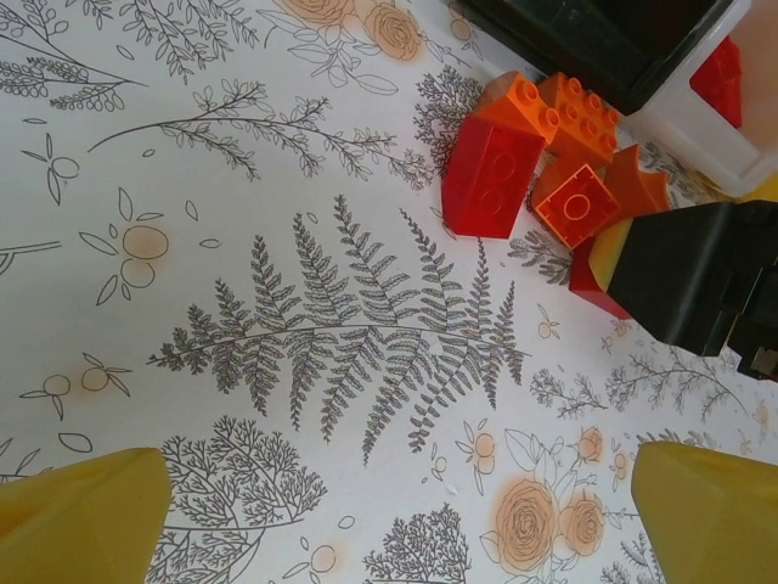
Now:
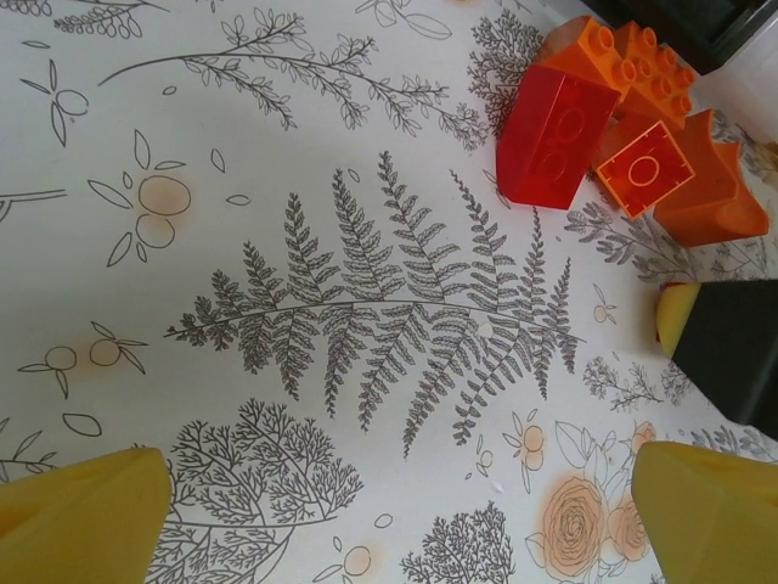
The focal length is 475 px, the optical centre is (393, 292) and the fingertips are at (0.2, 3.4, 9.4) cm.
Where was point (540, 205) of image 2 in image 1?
[482, 235]
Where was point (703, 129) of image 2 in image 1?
[631, 163]
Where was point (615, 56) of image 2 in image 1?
[542, 105]
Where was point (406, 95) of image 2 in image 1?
[358, 145]
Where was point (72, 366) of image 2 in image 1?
[66, 392]
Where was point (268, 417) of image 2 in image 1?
[239, 432]
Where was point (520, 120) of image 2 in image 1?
[460, 163]
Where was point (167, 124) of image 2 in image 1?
[146, 182]
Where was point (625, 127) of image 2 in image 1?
[561, 165]
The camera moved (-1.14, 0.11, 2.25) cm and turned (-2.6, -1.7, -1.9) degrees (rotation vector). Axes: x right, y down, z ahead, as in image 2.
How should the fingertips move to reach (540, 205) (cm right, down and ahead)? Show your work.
Same point in image 1: (482, 235)
Lens distortion: small
With the camera's turn undone = (482, 235) rotated by (2.6, 1.7, 1.9) degrees = (500, 216)
Disparity in x = 500 - 540 = -40 px
Pixels from centre = 500 - 393 = 107 px
Depth = (focal length * move right - pixels from centre * move ahead) / disparity = (475 * (-1.14) - 107 * 2.25) / (-40) = (-541.5 - 240.75) / (-40) = -782.25 / (-40) = 19.6 cm
Right of the camera = (x - centre x) * depth / focal length = (540 - 393) * 19.6 / 475 = 6.1 cm
Down from the camera = (y - centre y) * depth / focal length = (205 - 292) * 19.6 / 475 = -3.6 cm
Offset = (right, down, depth) - fingertips = (6.1, -3.6, 19.6) - (0.2, 3.4, 9.4) = (5.9, -7.0, 10.2) cm
Between the fingers? no
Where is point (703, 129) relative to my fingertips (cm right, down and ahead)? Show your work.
Same point in image 1: (631, 163)
Lens distortion: small
With the camera's turn undone = (631, 163) rotated by (2.6, 1.7, 1.9) degrees = (657, 146)
Disparity in x = 657 - 703 = -46 px
Pixels from centre = 657 - 393 = 264 px
Depth = (focal length * move right - pixels from centre * move ahead) / disparity = (475 * (-1.14) - 264 * 2.25) / (-46) = (-541.5 - 594) / (-46) = -1135.5 / (-46) = 24.7 cm
Right of the camera ~ 16.3 cm
Down from the camera ~ -8.6 cm
Offset = (right, down, depth) - fingertips = (16.3, -8.6, 24.7) - (0.2, 3.4, 9.4) = (16.1, -12.0, 15.3) cm
Between the fingers? no
